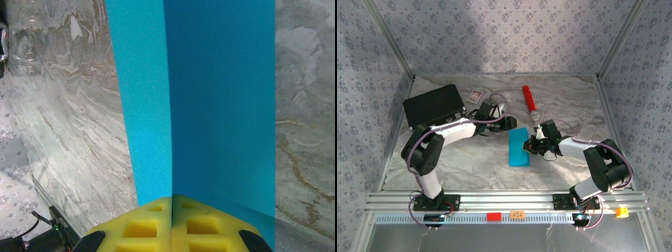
Could you figure out which of the spot at (195, 173) and the spot at (33, 113) is farther away?
(A) the spot at (33, 113) (B) the spot at (195, 173)
(A)
Would the paper at (219, 91) be more than 20 cm from the camera in this shot?
(A) No (B) Yes
(A)
Tell me if the spot at (292, 0) is nearer to the camera than 15 cm.
(A) Yes (B) No
(A)
depth from camera for the spot at (72, 81)
(A) 20.9 cm (B) 6.8 cm (C) 11.9 cm
(A)
